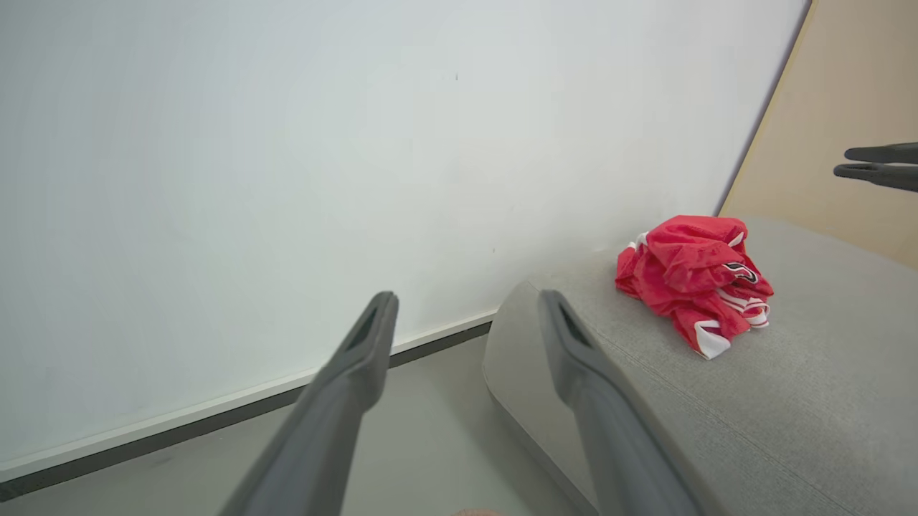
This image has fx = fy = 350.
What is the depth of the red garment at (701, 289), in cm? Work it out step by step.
True span ~ 15.9 cm
Opposite edges: (661, 224), (731, 338)
Span in the image = sqrt((731 - 661)**2 + (338 - 224)**2) = 134 px
Depth = focal length * true span / span in the image = 350 * 15.9 / 134 = 41.5 cm
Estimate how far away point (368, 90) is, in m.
0.513
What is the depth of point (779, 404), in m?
0.356
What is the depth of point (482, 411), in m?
0.736
